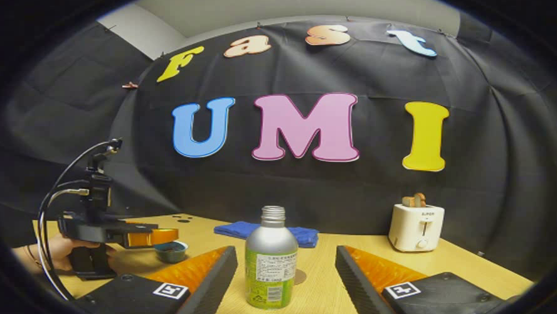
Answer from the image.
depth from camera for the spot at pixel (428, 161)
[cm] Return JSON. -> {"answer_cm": 51.1}
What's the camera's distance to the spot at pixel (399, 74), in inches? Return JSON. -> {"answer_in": 22.4}
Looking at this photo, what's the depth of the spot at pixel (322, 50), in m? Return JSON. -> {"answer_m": 0.678}
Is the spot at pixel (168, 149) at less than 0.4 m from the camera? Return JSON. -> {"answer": false}
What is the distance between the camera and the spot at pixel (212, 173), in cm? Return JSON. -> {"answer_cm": 74.9}
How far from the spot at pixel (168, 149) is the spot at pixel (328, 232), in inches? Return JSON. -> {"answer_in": 30.4}
